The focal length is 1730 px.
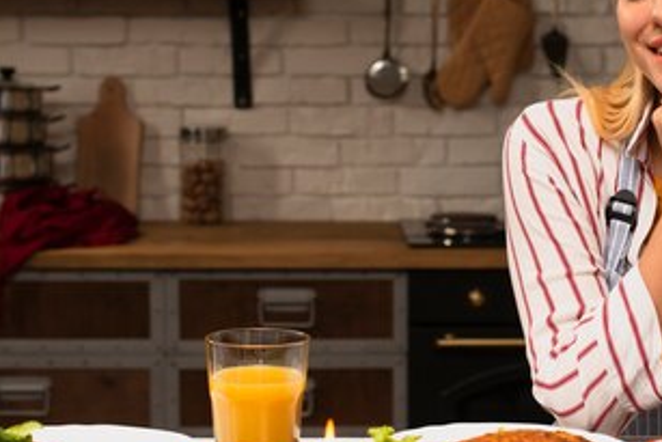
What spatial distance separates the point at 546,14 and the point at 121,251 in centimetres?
136

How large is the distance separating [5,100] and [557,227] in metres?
2.33

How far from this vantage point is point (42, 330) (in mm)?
4009

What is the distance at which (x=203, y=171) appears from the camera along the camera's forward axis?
453 centimetres

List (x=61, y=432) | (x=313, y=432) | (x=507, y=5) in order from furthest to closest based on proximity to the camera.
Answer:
(x=507, y=5) → (x=313, y=432) → (x=61, y=432)

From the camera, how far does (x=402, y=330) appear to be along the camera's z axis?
399 cm

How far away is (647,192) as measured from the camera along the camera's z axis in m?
2.40

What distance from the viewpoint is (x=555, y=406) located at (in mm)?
2184

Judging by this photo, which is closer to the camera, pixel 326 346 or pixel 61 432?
pixel 61 432

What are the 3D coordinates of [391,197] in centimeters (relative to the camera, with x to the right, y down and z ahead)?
(16, -6, 465)

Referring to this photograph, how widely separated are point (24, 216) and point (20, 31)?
0.77m

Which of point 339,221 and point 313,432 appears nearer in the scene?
point 313,432

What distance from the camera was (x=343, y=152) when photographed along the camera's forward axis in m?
4.64

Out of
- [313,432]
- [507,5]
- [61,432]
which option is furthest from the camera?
[507,5]

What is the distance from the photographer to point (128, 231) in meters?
4.17

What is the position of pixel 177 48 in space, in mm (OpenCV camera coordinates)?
(-407, -459, 4614)

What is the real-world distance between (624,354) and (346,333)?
1.89 m

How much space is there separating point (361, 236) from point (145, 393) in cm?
68

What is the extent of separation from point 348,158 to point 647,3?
7.90ft

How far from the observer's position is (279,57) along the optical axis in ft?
15.1

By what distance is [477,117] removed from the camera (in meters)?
4.63

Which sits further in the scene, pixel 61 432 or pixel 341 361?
pixel 341 361

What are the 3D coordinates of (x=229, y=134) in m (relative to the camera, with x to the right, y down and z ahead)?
(-0.27, -0.23, 4.64)
